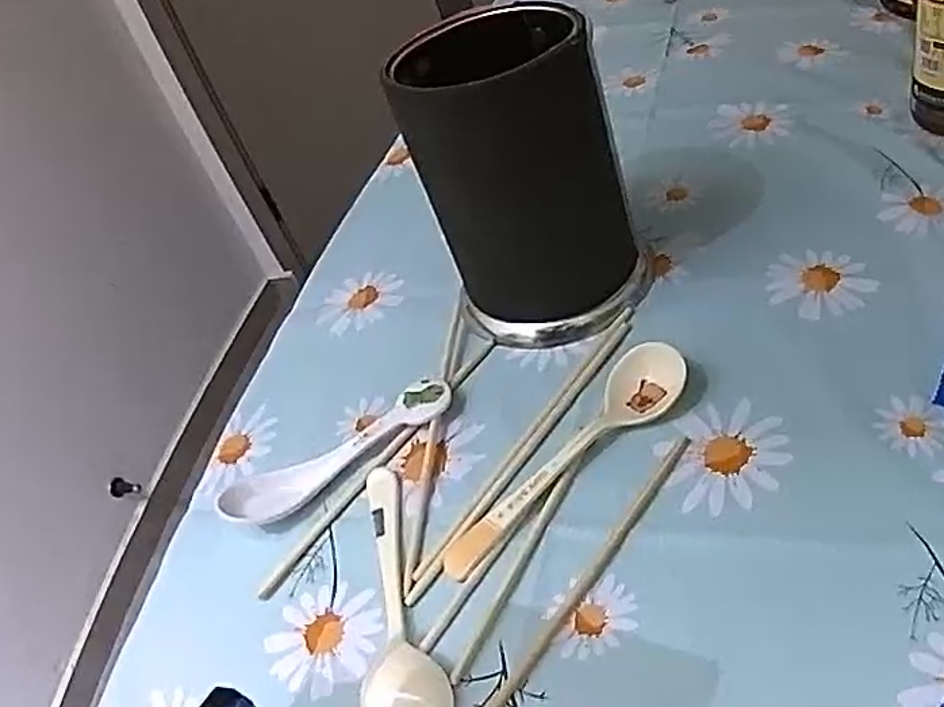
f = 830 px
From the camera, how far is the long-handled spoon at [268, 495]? About 0.430 meters.
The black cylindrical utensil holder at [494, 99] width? About 0.098 meters.
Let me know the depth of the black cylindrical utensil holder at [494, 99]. About 0.351 meters.
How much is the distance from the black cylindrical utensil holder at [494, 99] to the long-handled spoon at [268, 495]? About 0.239 meters.
